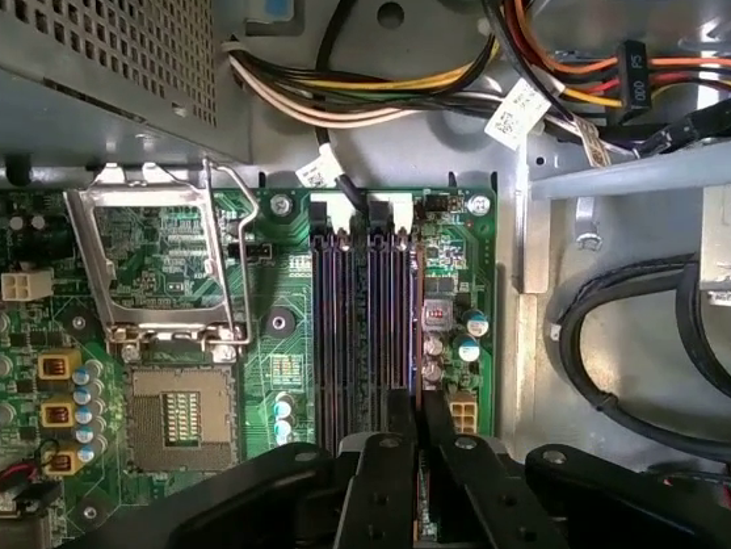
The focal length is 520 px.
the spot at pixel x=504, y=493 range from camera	92 mm
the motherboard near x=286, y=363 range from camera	196 mm
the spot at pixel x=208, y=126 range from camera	148 mm
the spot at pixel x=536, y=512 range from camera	85 mm
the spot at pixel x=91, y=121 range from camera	101 mm
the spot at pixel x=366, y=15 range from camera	189 mm
